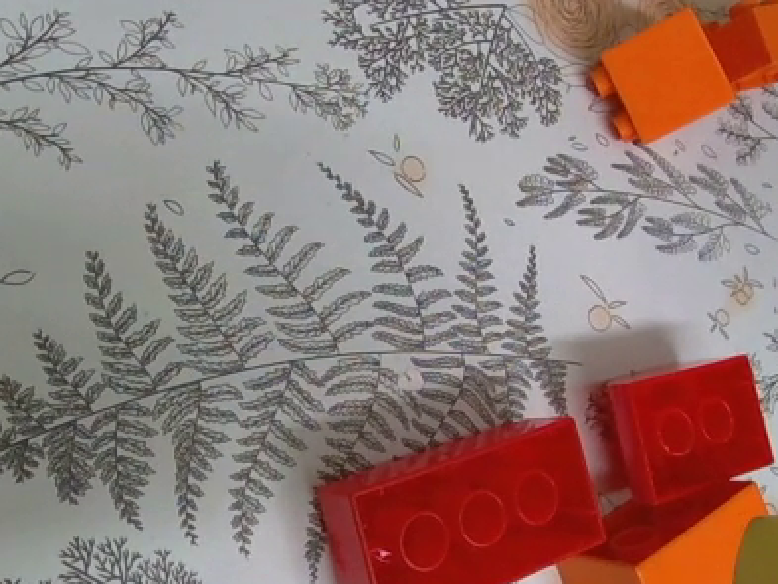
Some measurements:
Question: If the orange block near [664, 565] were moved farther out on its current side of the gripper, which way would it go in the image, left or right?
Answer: right

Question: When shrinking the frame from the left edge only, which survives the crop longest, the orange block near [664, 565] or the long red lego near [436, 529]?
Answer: the orange block

